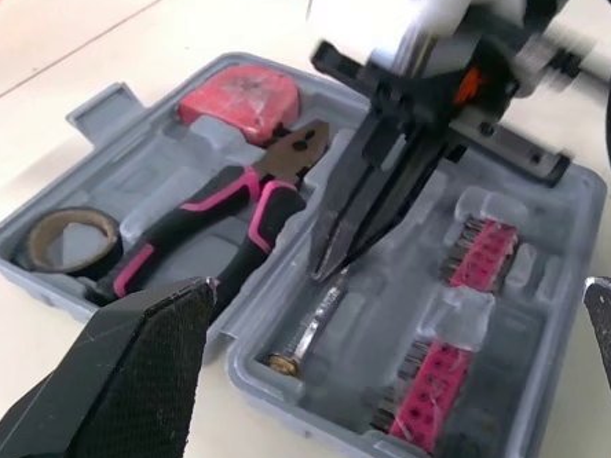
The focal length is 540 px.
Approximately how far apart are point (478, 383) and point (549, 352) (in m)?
0.032

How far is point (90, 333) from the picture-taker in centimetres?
7.5

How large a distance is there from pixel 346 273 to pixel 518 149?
9.5 centimetres

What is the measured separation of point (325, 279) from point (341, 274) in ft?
0.035

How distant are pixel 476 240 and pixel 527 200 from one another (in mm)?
52

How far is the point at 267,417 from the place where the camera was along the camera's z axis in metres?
0.207

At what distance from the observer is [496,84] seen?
0.617 ft

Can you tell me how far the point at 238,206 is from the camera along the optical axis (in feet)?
0.885

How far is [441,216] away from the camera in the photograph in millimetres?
272

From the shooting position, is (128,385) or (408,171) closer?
(128,385)

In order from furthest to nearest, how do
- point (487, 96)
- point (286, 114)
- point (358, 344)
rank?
point (286, 114), point (358, 344), point (487, 96)

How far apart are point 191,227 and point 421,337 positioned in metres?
0.117

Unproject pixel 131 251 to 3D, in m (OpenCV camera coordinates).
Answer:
(-0.076, 0.010, 0.244)

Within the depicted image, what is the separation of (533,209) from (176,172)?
7.40 inches

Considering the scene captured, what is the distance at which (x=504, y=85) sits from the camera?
188 millimetres

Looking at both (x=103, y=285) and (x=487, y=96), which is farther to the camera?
(x=103, y=285)

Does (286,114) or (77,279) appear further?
(286,114)

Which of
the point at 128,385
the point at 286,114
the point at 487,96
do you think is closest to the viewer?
the point at 128,385

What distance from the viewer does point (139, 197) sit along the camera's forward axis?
0.279 meters

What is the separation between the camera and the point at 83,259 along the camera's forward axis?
0.247m

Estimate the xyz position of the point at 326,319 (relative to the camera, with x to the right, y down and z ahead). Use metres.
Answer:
(0.009, 0.039, 0.231)

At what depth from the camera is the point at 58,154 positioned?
12.34 inches

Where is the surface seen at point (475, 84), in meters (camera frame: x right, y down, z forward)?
(0.060, -0.051, 0.188)
